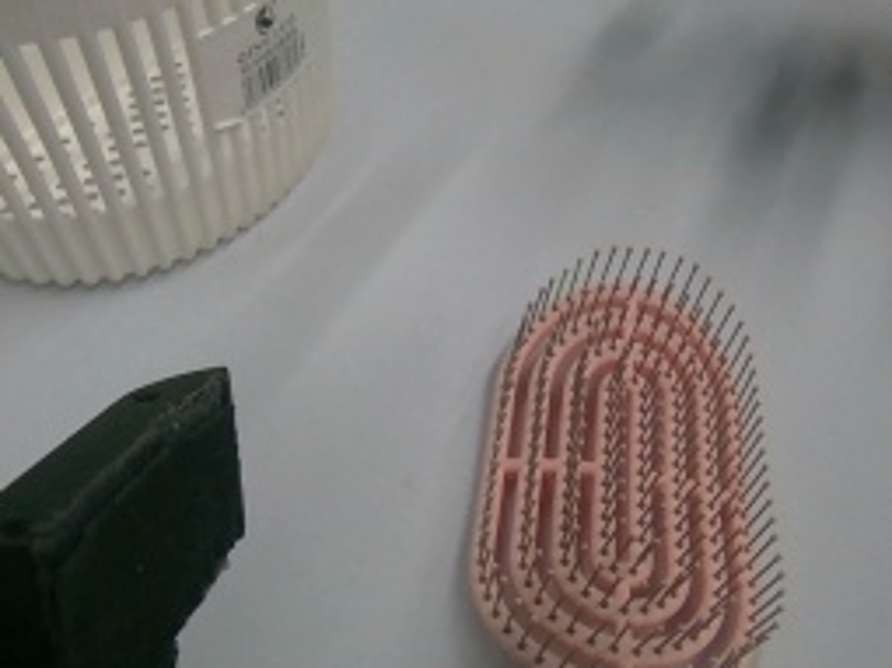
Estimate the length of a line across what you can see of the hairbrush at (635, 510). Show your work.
True size ≈ 8.1 cm
Edges: (480, 510), (771, 510)
Apparent size = 771 - 480 = 291 px
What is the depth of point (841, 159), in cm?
31.6
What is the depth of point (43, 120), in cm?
18.2
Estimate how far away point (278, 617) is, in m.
0.179
